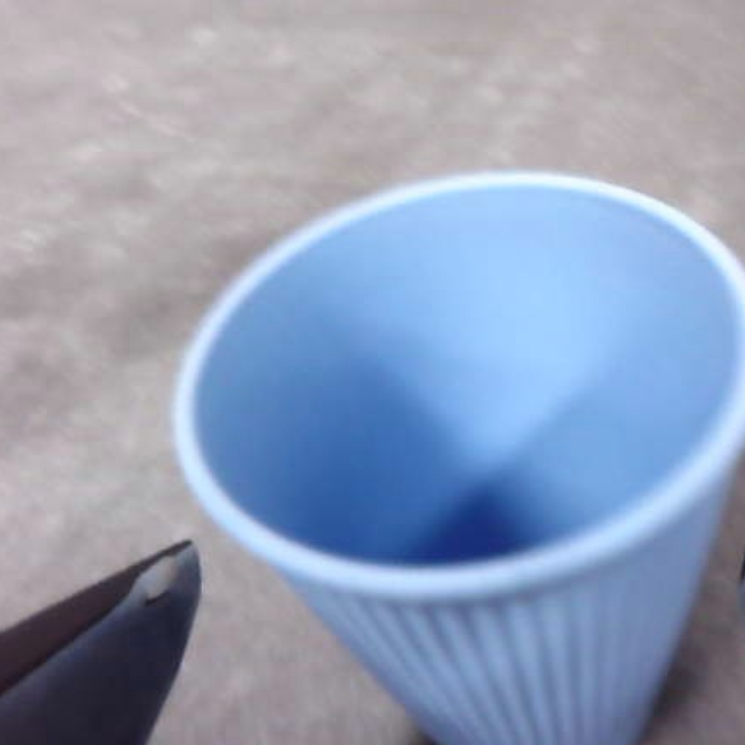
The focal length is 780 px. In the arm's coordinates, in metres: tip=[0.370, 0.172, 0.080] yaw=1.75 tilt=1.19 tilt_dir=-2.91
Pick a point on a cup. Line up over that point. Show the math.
Cup: pixel (469, 406)
Going straight down, the gripper lands at: (500, 730)
Gap right in the image ≈ -0.001 m
Gap up in the image ≈ 0.035 m
Image right, in the arm's axes = (cos(yaw), sin(yaw)) = (cos(1.75), sin(1.75)) = (-0.178, 0.984)
Image up, in the arm's axes = (-sin(yaw), cos(yaw)) = (-0.984, -0.178)
Move = gap right * image right + gap up * image up = -0.001 * (-0.178, 0.984) + 0.035 * (-0.984, -0.178) = (-0.034, -0.007) m
Goal = tip + move = (0.370, 0.172) + (-0.034, -0.007) = (0.336, 0.165) m
Distance to move = sqrt((-0.034)^2 + (-0.007)^2) = 0.035 m
Lined up before the move (within 0.02 m)? 0.035 >= 0.02, so no
